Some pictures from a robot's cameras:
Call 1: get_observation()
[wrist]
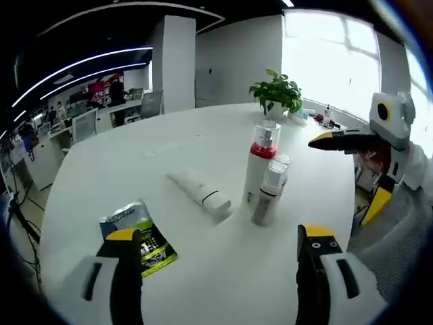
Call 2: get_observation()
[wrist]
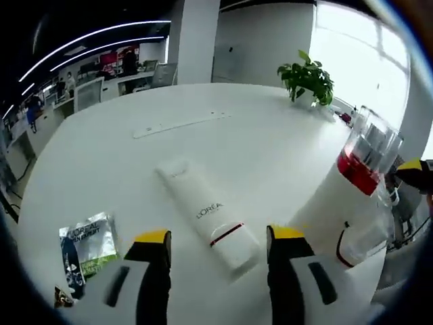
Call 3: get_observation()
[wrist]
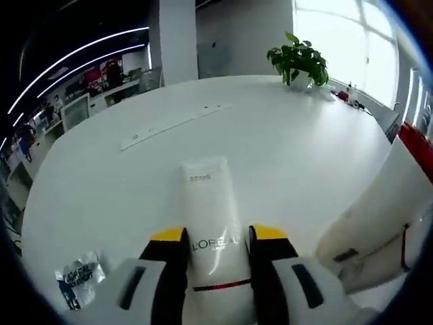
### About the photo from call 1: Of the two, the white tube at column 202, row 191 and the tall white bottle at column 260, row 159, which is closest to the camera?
the tall white bottle

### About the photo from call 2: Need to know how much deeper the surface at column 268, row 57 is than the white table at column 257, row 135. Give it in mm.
1589 millimetres

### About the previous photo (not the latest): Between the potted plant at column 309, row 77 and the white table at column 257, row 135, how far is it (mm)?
592 millimetres

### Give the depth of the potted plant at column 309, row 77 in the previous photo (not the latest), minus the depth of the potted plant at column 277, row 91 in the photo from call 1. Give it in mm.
-230 millimetres

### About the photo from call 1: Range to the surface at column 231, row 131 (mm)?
645 millimetres

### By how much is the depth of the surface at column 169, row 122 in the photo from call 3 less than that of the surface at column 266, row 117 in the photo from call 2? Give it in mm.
152 millimetres

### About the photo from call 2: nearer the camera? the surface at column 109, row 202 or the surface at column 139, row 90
the surface at column 109, row 202

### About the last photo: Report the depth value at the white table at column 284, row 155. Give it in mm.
201 millimetres

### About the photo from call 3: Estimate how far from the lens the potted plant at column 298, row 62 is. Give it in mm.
512 millimetres

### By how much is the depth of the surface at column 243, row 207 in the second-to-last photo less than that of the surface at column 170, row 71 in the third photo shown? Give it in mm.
1868 millimetres

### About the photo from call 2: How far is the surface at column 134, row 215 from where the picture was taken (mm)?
149 millimetres

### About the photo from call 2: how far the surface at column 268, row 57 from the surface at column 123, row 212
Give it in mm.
2819 millimetres

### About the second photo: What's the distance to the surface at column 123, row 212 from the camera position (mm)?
150 millimetres

